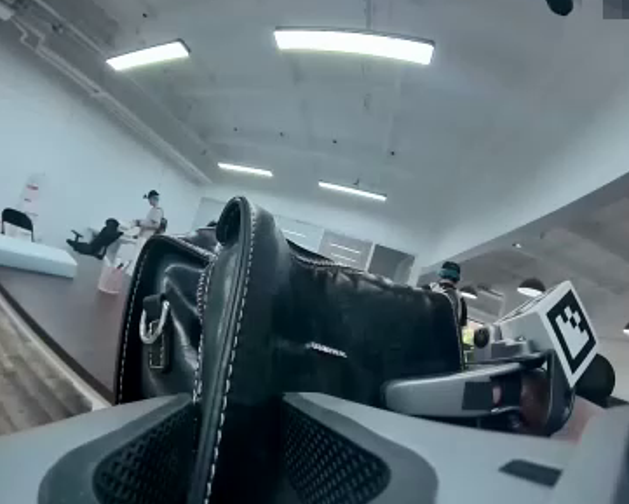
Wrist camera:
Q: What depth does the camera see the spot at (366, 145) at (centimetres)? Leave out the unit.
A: 491.7
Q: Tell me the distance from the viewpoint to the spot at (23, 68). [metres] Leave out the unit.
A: 1.709
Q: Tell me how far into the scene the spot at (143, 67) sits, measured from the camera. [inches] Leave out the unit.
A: 131.2
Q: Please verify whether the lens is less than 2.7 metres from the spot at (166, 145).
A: No
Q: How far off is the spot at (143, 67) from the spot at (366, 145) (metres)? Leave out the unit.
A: 4.212
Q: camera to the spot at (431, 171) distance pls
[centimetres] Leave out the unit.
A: 509.4
